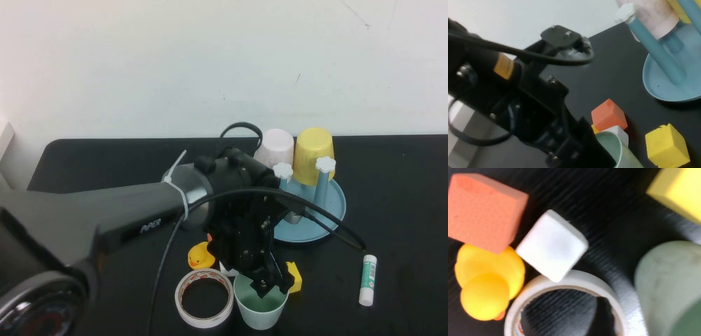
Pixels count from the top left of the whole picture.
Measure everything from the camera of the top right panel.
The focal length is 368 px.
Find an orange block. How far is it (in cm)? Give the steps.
Pixel: (609, 115)
Edge pixels: (591, 117), (623, 113)
Span in the image = √((623 - 591)² + (117 - 113)²) = 32 px
Actual span ≈ 4.5 cm
Distance = focal length · actual span / span in the image = 368 · 4.5 / 32 = 51.8 cm
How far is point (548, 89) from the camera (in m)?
0.34
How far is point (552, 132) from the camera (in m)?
0.34
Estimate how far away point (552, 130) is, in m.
0.34
